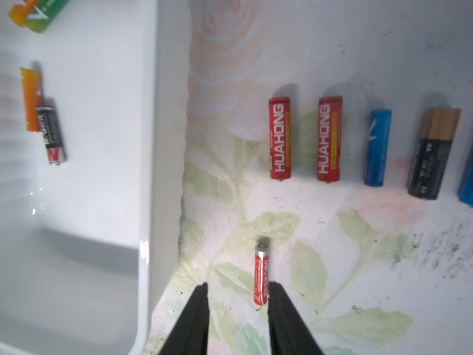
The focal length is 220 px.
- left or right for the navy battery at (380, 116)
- right
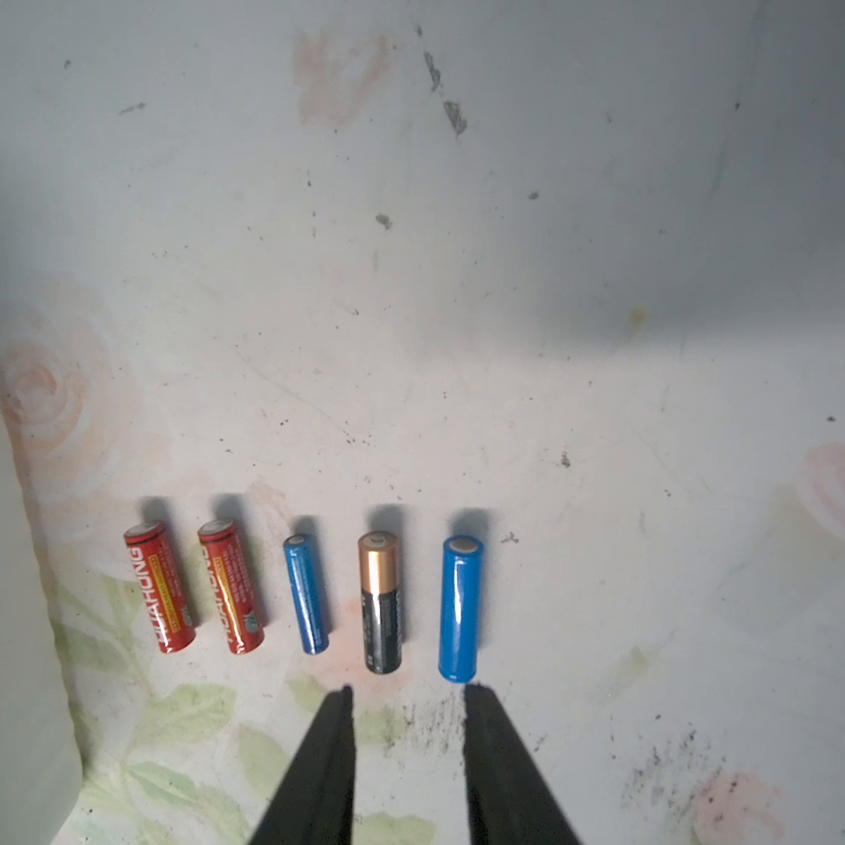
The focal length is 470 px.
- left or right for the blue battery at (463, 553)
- right
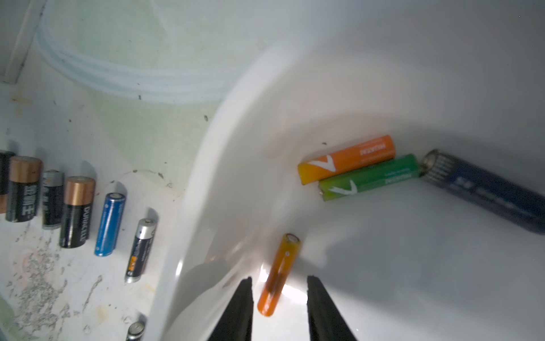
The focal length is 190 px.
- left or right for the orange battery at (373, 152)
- right
